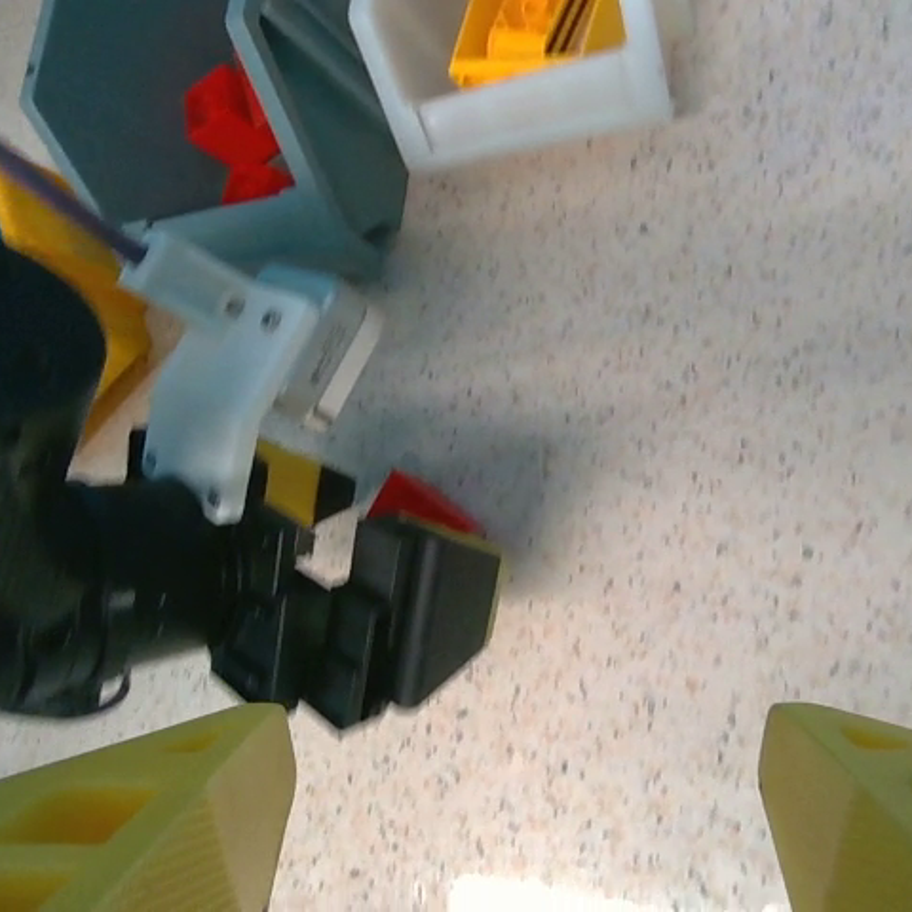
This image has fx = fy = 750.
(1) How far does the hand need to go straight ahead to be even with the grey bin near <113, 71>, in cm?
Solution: 35.0 centimeters.
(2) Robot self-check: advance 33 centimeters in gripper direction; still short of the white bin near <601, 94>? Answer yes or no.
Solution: No.
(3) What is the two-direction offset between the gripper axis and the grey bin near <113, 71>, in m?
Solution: Left by 0.204 meters, up by 0.086 meters.
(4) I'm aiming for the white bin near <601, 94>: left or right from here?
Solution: Right.
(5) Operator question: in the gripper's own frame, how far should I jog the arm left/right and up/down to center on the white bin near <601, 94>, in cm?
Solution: Right by 3.0 centimeters, up by 7.4 centimeters.
